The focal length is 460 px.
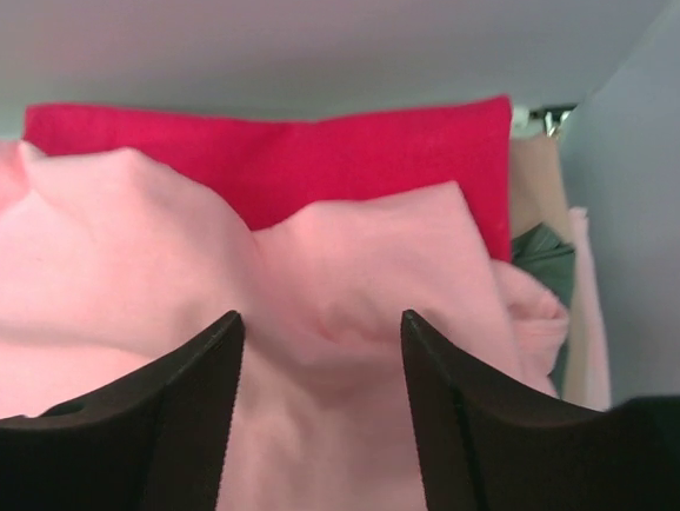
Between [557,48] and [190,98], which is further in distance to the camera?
[190,98]

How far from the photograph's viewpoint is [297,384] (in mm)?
167

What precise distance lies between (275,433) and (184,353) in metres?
0.073

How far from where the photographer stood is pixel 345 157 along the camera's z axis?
0.723 feet

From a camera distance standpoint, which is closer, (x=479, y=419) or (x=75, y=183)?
(x=479, y=419)

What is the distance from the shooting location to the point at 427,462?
10.9 cm

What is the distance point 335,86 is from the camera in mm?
262

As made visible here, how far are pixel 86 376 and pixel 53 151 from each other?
0.123 metres

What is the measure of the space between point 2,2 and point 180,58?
7.3 centimetres

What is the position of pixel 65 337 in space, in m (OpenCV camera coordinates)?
(-0.105, 0.031, 0.174)

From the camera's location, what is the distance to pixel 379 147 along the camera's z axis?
0.217 m

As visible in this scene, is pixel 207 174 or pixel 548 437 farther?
pixel 207 174

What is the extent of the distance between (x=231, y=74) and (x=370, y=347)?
16.6 centimetres

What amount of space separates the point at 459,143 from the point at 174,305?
0.136m

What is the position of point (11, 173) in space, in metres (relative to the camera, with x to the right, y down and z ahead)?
(-0.142, -0.035, 0.197)

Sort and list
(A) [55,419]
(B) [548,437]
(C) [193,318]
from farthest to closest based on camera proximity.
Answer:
(C) [193,318]
(A) [55,419]
(B) [548,437]

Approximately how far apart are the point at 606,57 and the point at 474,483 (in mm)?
258

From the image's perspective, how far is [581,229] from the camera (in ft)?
0.823

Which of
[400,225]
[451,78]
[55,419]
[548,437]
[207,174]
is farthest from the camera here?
[451,78]

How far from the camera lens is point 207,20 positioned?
20.6cm

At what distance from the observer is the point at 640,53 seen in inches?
9.44

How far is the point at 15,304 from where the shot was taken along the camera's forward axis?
176 millimetres

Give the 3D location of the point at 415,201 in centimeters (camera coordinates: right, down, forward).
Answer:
(3.0, -2.1, 18.4)
